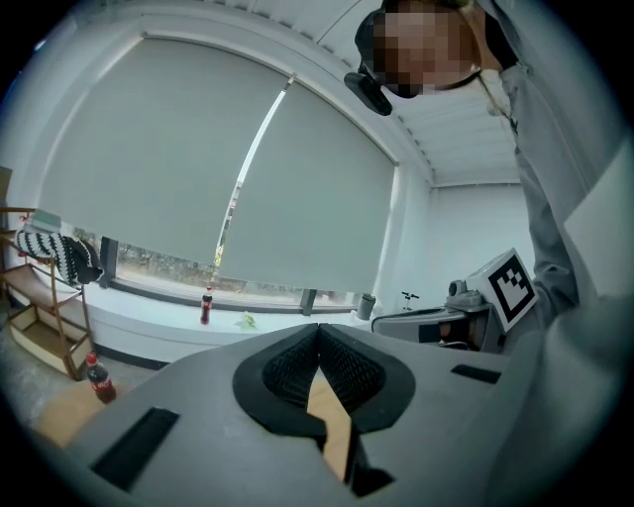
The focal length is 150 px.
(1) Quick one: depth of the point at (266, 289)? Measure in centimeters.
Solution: 132.0 centimeters
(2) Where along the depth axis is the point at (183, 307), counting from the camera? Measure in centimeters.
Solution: 83.3 centimeters
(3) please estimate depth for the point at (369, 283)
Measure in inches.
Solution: 74.9 inches
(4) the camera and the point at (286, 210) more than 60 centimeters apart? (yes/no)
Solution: Yes
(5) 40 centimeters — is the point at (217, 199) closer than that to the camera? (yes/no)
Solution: No
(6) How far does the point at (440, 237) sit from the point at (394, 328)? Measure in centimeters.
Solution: 315.8 centimeters
